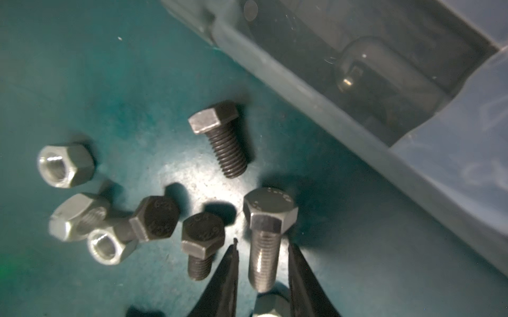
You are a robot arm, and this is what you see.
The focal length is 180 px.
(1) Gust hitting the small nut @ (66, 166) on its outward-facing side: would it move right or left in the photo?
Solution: right
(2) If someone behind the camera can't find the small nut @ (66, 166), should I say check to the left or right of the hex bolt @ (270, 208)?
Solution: left
